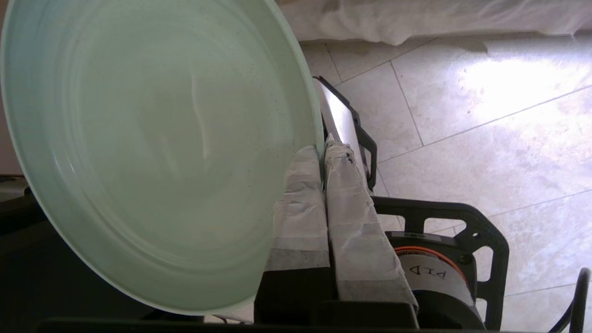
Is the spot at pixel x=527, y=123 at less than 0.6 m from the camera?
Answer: No.
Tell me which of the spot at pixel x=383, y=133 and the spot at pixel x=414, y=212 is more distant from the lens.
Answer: spot at pixel x=383, y=133
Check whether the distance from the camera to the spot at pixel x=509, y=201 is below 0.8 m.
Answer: No.
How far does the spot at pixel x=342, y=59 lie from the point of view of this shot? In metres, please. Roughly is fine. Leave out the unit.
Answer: 1.14
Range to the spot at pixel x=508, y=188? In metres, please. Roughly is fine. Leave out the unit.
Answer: 1.10
